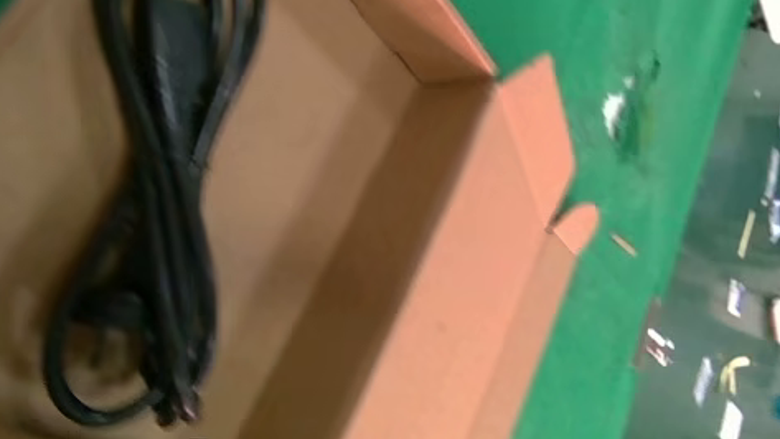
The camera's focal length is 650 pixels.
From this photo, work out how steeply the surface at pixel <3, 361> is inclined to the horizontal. Roughly 3 degrees
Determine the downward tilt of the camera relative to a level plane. Roughly 45 degrees
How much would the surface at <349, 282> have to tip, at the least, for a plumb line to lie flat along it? Roughly 6 degrees
